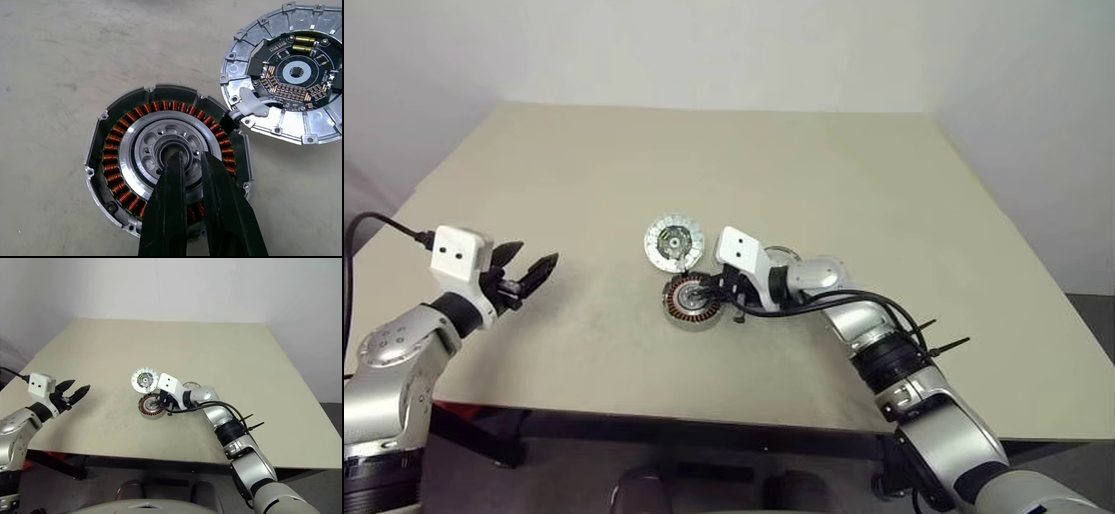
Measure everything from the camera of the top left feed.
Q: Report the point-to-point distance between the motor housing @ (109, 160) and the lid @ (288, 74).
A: distance from the motor housing @ (109, 160) to the lid @ (288, 74) is roughly 9.7cm
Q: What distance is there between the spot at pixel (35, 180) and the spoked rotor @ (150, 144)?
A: The actual distance between the spot at pixel (35, 180) and the spoked rotor @ (150, 144) is close to 5.7cm.
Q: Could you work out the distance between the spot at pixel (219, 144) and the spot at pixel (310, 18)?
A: The distance from the spot at pixel (219, 144) to the spot at pixel (310, 18) is 7.7cm.
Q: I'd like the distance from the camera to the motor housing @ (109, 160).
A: The distance from the camera to the motor housing @ (109, 160) is 9.6cm.
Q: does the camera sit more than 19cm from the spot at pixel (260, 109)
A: No.
